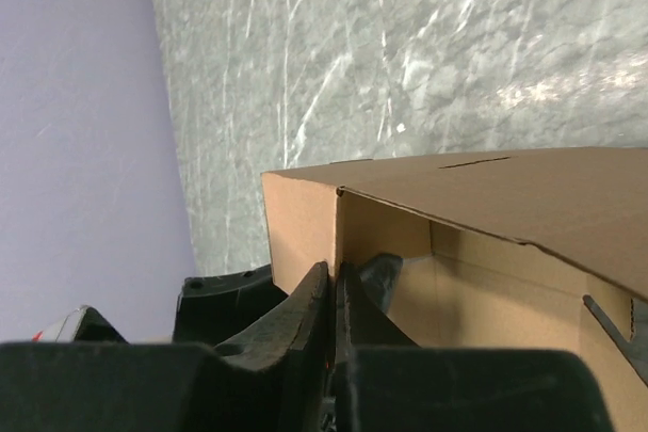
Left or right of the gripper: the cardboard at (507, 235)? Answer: Right.
